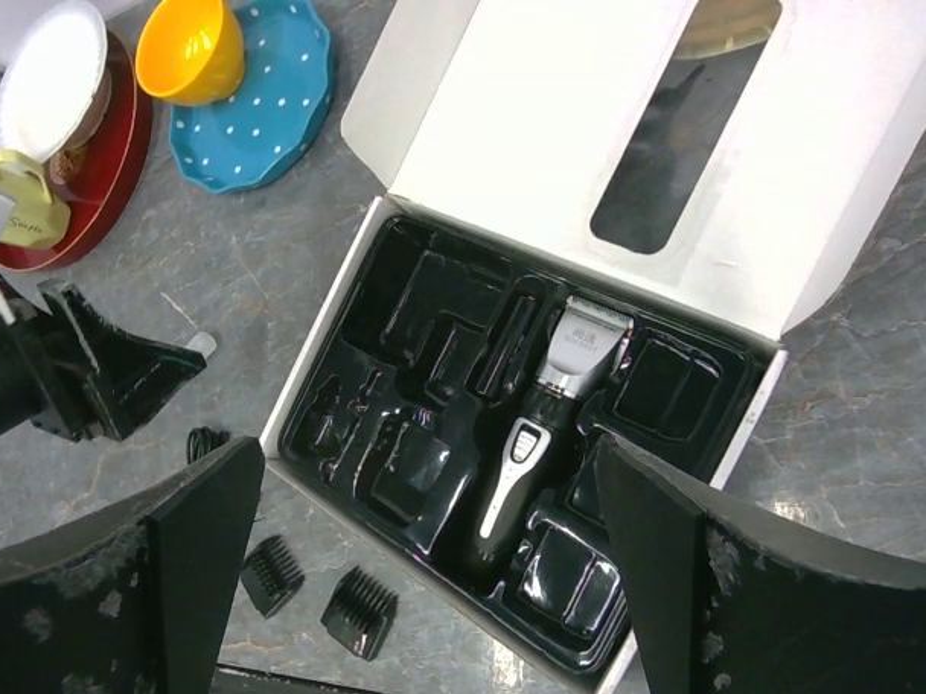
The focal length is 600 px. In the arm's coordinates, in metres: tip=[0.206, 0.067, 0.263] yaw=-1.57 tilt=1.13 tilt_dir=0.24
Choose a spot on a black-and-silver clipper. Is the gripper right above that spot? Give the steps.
Black-and-silver clipper: at (588, 341)
Spot straight below the gripper: (619, 472)
Offset right in the picture ≈ -0.005 m
Offset up in the picture ≈ 0.075 m
Picture right, in the arm's axes = (cos(yaw), sin(yaw)) = (cos(-1.57), sin(-1.57)) = (0.001, -1.000)
Picture up, in the arm's axes = (-sin(yaw), cos(yaw)) = (1.000, 0.001)
Move = offset right × picture right + offset up × picture up = -0.005 × (0.001, -1.000) + 0.075 × (1.000, 0.001) = (0.075, 0.005) m
Target = tip + move = (0.206, 0.067) + (0.075, 0.005) = (0.281, 0.072) m
Length of the move = √(0.075² + 0.005²) = 0.075 m
Lined up (within 0.02 m)? 0.075 ≥ 0.02, so no
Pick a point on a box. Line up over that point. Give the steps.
Box: at (510, 128)
Spot straight below the gripper: (619, 472)
Offset right in the picture ≈ -0.038 m
Offset up in the picture ≈ 0.211 m
Picture right, in the arm's axes = (cos(yaw), sin(yaw)) = (cos(-1.57), sin(-1.57)) = (0.001, -1.000)
Picture up, in the arm's axes = (-sin(yaw), cos(yaw)) = (1.000, 0.001)
Move = offset right × picture right + offset up × picture up = -0.038 × (0.001, -1.000) + 0.211 × (1.000, 0.001) = (0.211, 0.038) m
Target = tip + move = (0.206, 0.067) + (0.211, 0.038) = (0.417, 0.105) m
Length of the move = √(0.211² + 0.038²) = 0.214 m
Lined up to begin with (within 0.02 m)? 0.214 ≥ 0.02, so no
